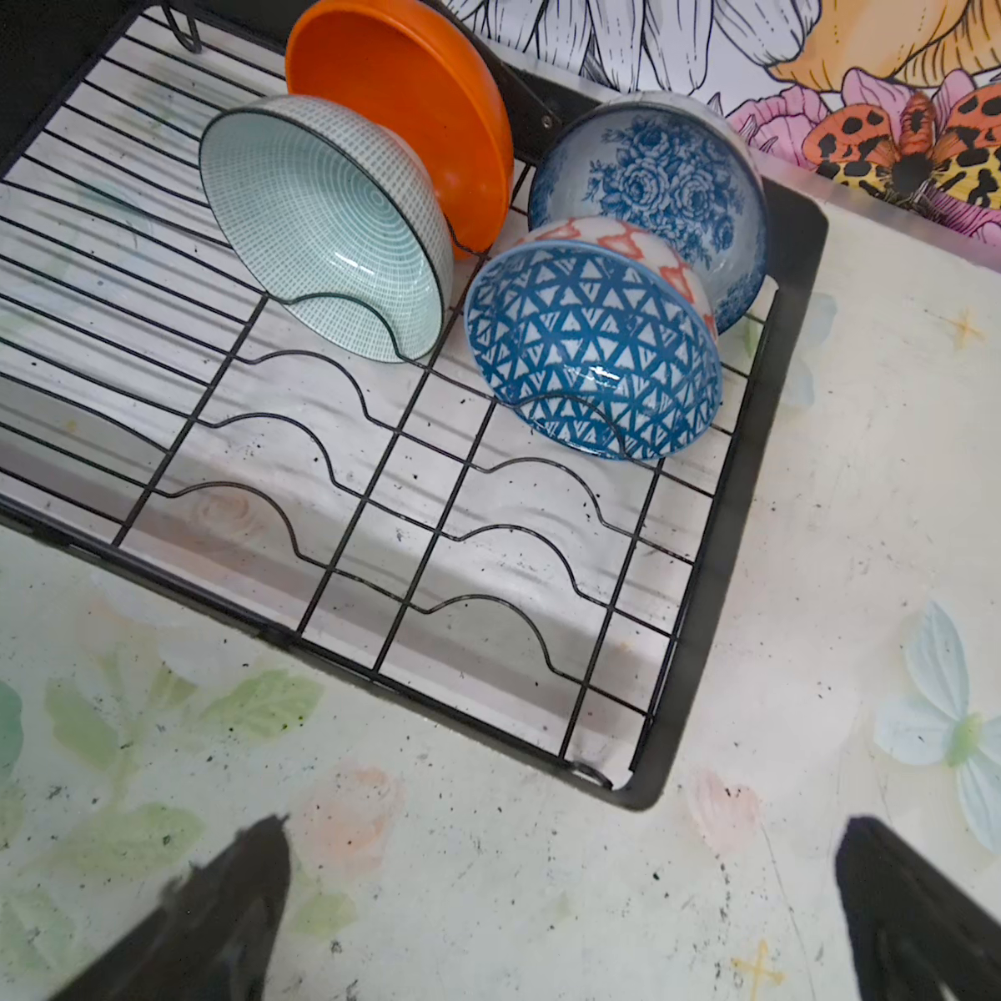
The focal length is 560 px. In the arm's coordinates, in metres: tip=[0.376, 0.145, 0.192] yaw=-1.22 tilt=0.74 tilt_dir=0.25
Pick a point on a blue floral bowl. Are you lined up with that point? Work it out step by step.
Blue floral bowl: at (651, 161)
Spot straight below the gripper: (523, 750)
Gap right in the picture ≈ 0.057 m
Gap up in the picture ≈ 0.266 m
Picture right, in the arm's axes = (cos(yaw), sin(yaw)) = (cos(-1.22), sin(-1.22)) = (0.344, -0.939)
Picture up, in the arm's axes = (-sin(yaw), cos(yaw)) = (0.939, 0.344)
Move = gap right · picture right + gap up · picture up = 0.057 · (0.344, -0.939) + 0.266 · (0.939, 0.344) = (0.269, 0.038) m
Target = tip + move = (0.376, 0.145) + (0.269, 0.038) = (0.645, 0.183) m
Distance to move = √(0.269² + 0.038²) = 0.272 m
Lined up (within 0.02 m)? 0.272 ≥ 0.02, so no
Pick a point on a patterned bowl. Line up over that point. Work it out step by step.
Patterned bowl: at (317, 189)
Spot straight below the gripper: (523, 750)
Gap right in the picture ≈ -0.102 m
Gap up in the picture ≈ 0.236 m
Picture right, in the arm's axes = (cos(yaw), sin(yaw)) = (cos(-1.22), sin(-1.22)) = (0.344, -0.939)
Picture up, in the arm's axes = (-sin(yaw), cos(yaw)) = (0.939, 0.344)
Move = gap right · picture right + gap up · picture up = -0.102 · (0.344, -0.939) + 0.236 · (0.939, 0.344) = (0.187, 0.177) m
Target = tip + move = (0.376, 0.145) + (0.187, 0.177) = (0.563, 0.322) m
Distance to move = √(0.187² + 0.177²) = 0.257 m
Lined up before moving (within 0.02 m)? 0.257 ≥ 0.02, so no
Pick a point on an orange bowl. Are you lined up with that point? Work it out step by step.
Orange bowl: at (384, 57)
Spot straight below the gripper: (523, 750)
Gap right in the picture ≈ -0.069 m
Gap up in the picture ≈ 0.275 m
Picture right, in the arm's axes = (cos(yaw), sin(yaw)) = (cos(-1.22), sin(-1.22)) = (0.344, -0.939)
Picture up, in the arm's axes = (-sin(yaw), cos(yaw)) = (0.939, 0.344)
Move = gap right · picture right + gap up · picture up = -0.069 · (0.344, -0.939) + 0.275 · (0.939, 0.344) = (0.234, 0.159) m
Target = tip + move = (0.376, 0.145) + (0.234, 0.159) = (0.610, 0.304) m
Distance to move = √(0.234² + 0.159²) = 0.283 m
Lined up (within 0.02 m)? 0.283 ≥ 0.02, so no
